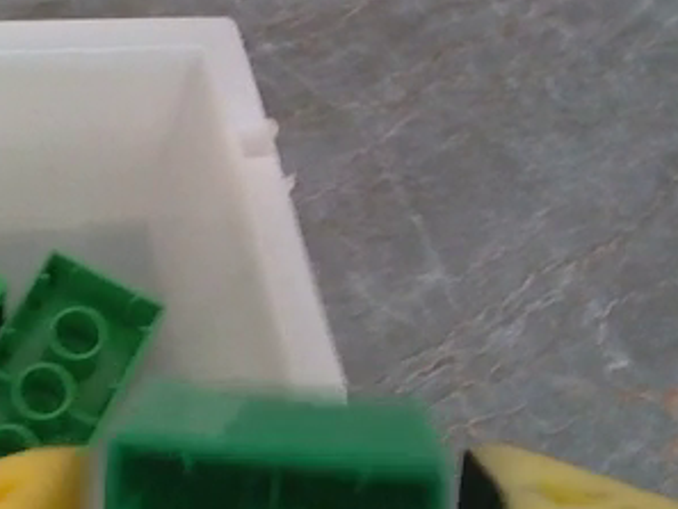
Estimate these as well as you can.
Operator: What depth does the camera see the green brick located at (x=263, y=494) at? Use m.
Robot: The camera is 0.081 meters from the green brick located at (x=263, y=494).
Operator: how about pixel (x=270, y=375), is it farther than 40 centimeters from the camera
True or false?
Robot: false
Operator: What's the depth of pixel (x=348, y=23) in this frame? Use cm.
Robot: Maybe 32.1 centimeters.
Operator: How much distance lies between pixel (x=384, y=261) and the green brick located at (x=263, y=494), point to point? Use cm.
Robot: Around 19.8 centimeters.
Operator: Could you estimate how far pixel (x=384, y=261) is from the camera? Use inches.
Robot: 10.9 inches, roughly.
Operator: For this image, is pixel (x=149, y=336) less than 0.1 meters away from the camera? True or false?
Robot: false
